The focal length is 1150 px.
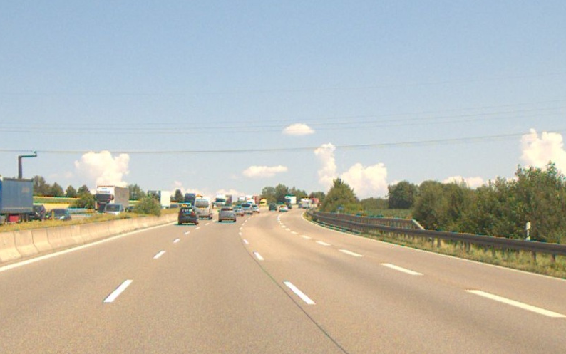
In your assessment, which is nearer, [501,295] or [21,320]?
[21,320]

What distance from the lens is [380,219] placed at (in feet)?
228

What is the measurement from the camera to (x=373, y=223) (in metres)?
74.6

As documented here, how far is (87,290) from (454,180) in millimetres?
45696

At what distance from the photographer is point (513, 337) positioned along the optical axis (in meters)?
15.0

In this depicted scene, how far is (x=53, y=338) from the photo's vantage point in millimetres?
13928

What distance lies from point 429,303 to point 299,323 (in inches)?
197

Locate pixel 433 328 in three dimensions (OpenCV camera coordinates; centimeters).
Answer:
(210, 202, 1620)

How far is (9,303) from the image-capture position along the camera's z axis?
1903 cm

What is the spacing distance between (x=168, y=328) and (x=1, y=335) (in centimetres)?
227

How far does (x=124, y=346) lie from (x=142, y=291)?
9.12m

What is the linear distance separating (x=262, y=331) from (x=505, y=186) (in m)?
40.9

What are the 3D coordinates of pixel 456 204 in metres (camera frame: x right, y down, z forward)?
(9.69, 1.45, 65.11)

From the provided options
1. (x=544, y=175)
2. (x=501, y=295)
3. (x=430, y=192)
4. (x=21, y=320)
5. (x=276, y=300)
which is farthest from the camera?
(x=430, y=192)

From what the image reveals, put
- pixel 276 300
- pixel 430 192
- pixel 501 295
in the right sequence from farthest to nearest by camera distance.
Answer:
pixel 430 192 → pixel 501 295 → pixel 276 300

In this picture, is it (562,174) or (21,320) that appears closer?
(21,320)

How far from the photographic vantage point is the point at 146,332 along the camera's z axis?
1487 centimetres

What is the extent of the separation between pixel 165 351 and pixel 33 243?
27.3 m

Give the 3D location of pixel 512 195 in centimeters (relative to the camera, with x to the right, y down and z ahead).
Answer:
(1039, 81, 5270)

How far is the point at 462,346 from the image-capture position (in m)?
13.9

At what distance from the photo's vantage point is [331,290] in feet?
77.4

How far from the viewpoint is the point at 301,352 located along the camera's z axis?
12913 mm

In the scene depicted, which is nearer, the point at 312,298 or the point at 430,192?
the point at 312,298
